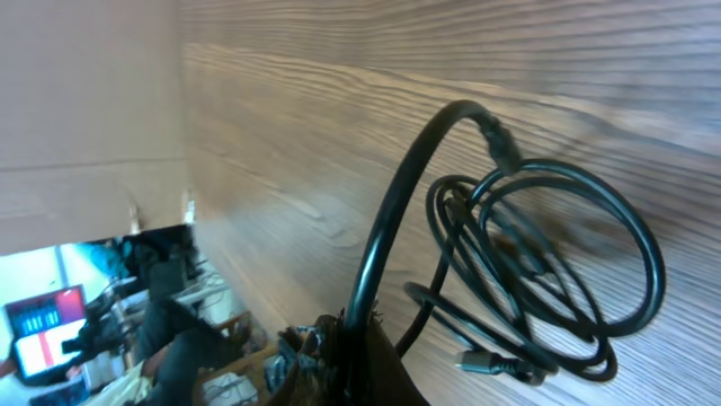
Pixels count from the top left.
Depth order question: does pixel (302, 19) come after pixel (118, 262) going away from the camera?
No
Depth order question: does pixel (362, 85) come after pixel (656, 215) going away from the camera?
Yes
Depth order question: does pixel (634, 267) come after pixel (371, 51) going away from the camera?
No
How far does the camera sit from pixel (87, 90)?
0.616 metres
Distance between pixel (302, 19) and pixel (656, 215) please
0.352 metres
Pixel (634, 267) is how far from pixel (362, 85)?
0.246 metres
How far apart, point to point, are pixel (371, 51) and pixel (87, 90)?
0.561 metres
